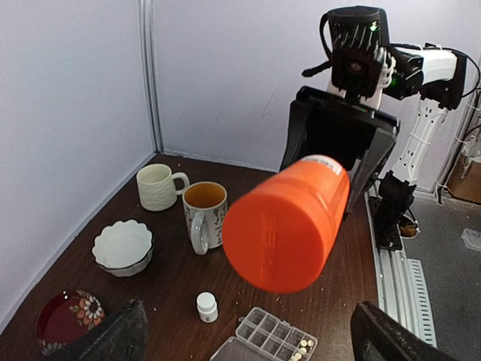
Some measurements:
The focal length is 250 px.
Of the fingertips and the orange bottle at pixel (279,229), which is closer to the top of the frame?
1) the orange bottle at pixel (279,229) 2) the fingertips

1)

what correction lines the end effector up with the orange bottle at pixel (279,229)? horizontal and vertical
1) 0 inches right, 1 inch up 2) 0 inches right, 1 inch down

1)

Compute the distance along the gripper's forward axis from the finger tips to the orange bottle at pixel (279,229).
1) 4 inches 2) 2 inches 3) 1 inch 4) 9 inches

3)

